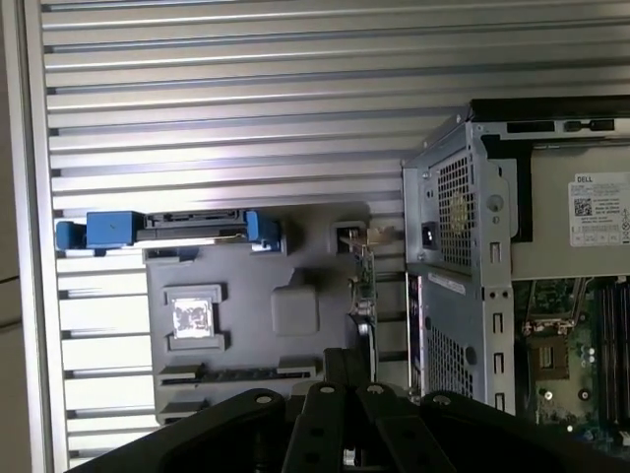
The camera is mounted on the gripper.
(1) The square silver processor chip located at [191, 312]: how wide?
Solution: about 0.036m
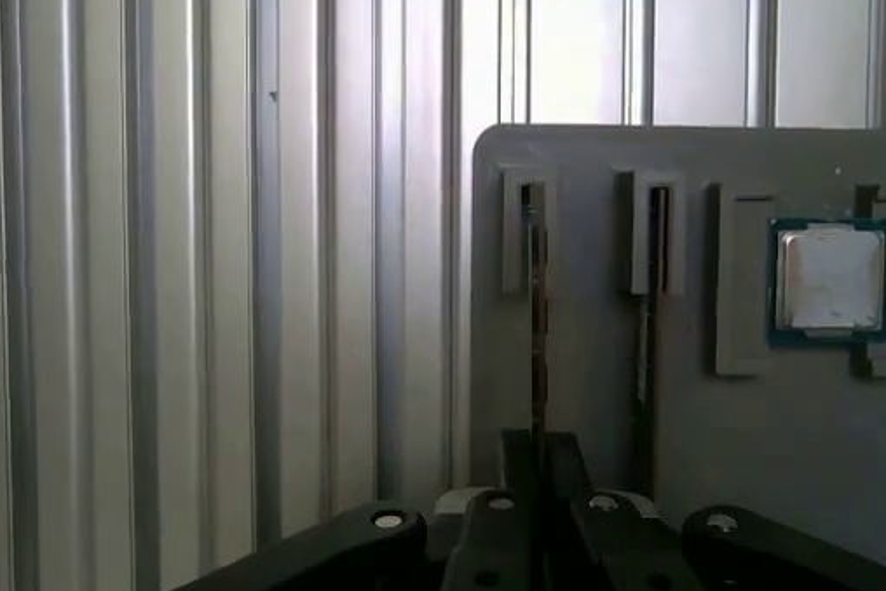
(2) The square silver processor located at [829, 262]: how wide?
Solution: about 0.033m
